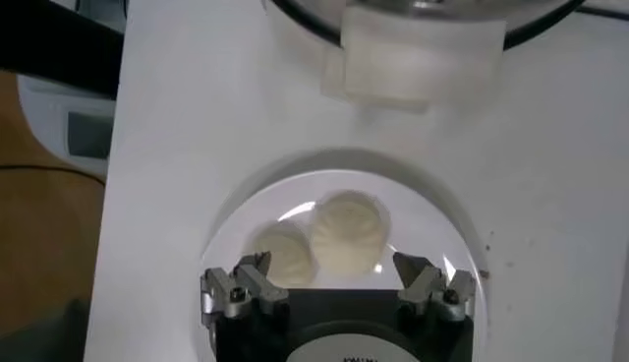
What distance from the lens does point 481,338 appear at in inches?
13.69

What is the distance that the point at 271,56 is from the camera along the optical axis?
0.367 metres

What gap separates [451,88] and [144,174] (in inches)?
13.51

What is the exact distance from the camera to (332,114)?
0.364 meters

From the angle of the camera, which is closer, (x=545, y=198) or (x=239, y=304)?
(x=239, y=304)

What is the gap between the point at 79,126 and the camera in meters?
0.902

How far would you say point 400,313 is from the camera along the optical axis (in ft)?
0.490

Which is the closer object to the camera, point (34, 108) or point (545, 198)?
point (545, 198)

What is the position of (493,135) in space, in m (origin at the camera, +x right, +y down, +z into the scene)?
(0.196, -0.053, 0.357)

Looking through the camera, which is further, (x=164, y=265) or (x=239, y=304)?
(x=164, y=265)

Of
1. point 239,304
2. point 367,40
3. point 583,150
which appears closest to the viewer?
point 239,304

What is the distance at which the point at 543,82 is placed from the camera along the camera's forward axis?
0.354 meters

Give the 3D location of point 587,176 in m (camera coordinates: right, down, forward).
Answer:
(0.298, -0.006, 0.353)

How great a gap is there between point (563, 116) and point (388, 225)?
22.9 cm

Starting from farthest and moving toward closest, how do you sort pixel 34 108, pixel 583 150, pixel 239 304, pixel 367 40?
pixel 34 108
pixel 583 150
pixel 367 40
pixel 239 304

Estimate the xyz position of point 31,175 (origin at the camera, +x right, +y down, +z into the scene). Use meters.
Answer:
(-1.038, -0.025, 1.156)

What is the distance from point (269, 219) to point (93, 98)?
32.24 inches

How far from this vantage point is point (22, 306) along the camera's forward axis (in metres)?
1.173

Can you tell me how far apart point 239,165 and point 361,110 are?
15.2 centimetres

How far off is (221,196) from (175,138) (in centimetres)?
8.6

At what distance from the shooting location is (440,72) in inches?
6.63

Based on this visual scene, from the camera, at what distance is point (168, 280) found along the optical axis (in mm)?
374

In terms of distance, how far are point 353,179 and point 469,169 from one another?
13.3 cm
